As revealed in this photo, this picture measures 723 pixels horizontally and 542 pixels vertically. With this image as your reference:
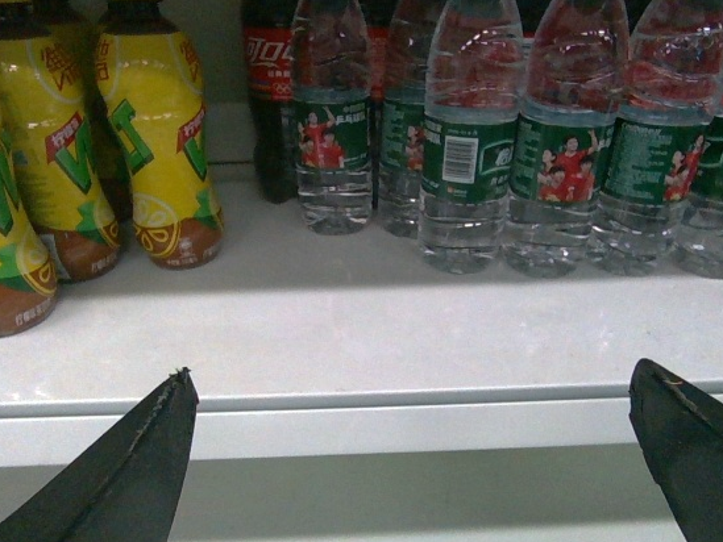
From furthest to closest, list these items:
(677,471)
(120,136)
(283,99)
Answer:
(283,99)
(120,136)
(677,471)

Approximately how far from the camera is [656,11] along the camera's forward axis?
1.051ft

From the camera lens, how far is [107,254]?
394 millimetres

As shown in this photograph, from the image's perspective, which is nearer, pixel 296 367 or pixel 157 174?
pixel 296 367

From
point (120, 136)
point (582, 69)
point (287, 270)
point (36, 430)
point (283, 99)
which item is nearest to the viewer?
point (36, 430)

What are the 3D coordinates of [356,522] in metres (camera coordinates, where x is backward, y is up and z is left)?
(-0.484, -0.234, 0.005)

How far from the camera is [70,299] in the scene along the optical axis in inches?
14.65

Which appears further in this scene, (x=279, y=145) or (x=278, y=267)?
(x=279, y=145)

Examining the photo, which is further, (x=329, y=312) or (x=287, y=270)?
(x=287, y=270)

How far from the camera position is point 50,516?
6.5cm

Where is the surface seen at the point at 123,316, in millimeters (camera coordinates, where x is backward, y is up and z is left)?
(-357, -31, 162)

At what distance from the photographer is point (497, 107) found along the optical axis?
0.34 metres

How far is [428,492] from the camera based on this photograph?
490 mm

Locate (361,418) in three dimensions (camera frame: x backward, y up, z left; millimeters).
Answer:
(-290, -82, 0)

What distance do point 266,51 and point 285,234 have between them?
153 mm

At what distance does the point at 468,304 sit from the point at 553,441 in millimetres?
107

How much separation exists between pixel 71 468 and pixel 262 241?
1.264 feet

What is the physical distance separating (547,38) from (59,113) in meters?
0.31

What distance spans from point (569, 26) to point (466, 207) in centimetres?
12.7

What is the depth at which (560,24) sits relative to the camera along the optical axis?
31.9cm

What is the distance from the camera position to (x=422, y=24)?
364 millimetres

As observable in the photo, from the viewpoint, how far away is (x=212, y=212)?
15.85 inches

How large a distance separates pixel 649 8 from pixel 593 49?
0.05 metres
